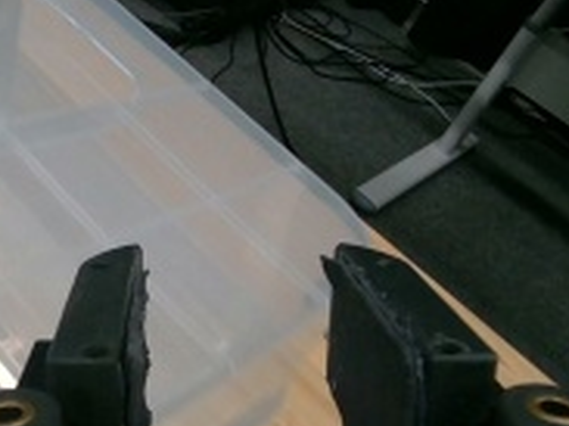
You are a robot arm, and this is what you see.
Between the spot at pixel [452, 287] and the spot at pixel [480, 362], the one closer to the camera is the spot at pixel [480, 362].
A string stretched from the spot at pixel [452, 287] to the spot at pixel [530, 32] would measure fifty-seven centimetres.
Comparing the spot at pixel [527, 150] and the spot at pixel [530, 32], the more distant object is the spot at pixel [527, 150].
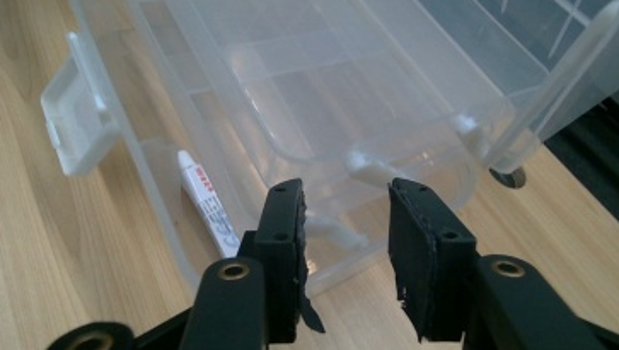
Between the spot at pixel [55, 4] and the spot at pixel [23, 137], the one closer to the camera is the spot at pixel [23, 137].
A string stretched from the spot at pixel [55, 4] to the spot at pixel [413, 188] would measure forty-one centimetres.
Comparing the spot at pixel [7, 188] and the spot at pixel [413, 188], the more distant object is the spot at pixel [7, 188].
